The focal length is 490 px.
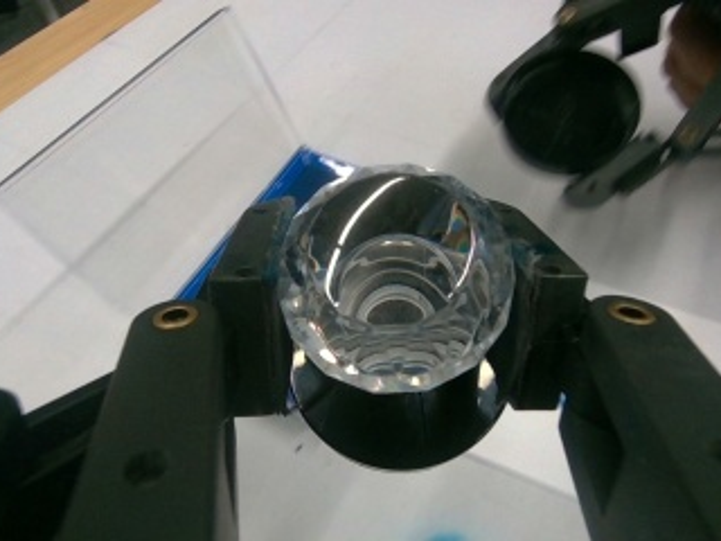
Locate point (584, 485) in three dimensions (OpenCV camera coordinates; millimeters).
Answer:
(35, 34, 77)

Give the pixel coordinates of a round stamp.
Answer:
[395,291]

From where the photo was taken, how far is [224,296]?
81mm

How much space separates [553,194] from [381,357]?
0.767 ft

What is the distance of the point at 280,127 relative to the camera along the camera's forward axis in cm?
32.2

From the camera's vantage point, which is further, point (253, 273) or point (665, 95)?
point (665, 95)

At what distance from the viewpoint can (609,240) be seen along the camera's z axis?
10.40 inches

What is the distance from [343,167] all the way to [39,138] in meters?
0.211

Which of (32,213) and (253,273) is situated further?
(32,213)

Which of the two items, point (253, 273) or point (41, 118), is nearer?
point (253, 273)

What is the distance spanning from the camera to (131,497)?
1.89 inches

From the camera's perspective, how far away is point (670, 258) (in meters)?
0.256

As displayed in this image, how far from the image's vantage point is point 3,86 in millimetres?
383

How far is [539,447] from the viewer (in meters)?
0.203

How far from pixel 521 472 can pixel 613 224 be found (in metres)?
0.149

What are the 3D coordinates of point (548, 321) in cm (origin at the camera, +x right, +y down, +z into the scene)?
(3.2, 0.9, 8.4)

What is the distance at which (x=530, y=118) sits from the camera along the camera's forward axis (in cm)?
20.0

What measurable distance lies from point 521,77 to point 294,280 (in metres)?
0.162
